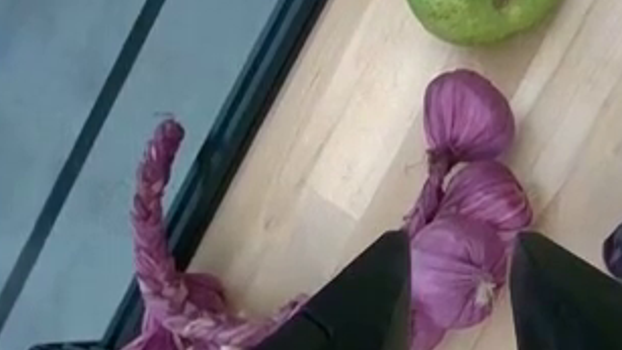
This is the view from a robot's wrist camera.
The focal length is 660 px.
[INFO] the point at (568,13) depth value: 33.9cm
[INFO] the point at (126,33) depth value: 202.6cm
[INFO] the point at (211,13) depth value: 183.1cm
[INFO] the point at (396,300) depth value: 8.0cm
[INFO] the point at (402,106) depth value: 38.6cm
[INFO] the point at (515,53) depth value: 35.2cm
